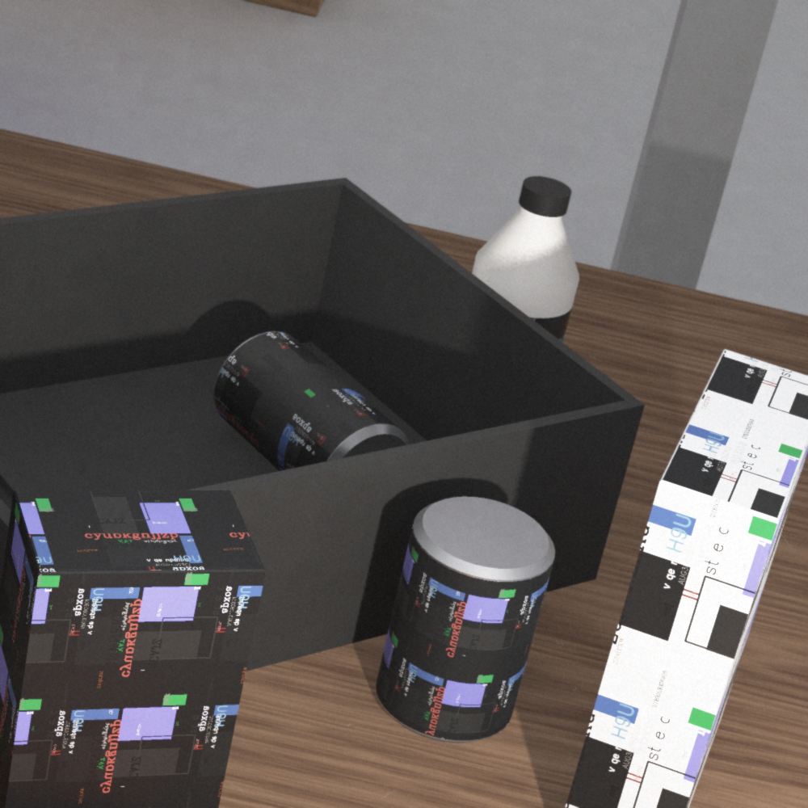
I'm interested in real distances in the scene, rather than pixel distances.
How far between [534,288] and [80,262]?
0.275m

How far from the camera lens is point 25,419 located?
55.57 inches

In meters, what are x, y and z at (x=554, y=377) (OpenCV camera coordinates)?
(0.088, -0.015, 1.376)

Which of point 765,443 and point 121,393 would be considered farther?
point 121,393

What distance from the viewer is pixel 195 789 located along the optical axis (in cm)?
108.4

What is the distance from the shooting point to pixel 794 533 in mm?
1479

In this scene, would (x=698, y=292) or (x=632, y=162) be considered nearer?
(x=698, y=292)

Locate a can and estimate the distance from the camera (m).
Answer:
(296, 406), 1.374 m

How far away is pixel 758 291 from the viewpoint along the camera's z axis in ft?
12.432

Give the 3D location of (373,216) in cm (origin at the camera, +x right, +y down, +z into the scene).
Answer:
(-1.9, -11.9, 149.3)

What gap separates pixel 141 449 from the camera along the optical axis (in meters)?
1.408

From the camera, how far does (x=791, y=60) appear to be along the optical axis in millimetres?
4821

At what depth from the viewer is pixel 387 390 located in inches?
59.45

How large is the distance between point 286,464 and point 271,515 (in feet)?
0.611

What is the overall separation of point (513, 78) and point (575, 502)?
10.333 feet

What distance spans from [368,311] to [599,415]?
25.2 centimetres

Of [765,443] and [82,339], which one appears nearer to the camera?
[765,443]

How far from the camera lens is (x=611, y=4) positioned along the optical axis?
4.907 meters
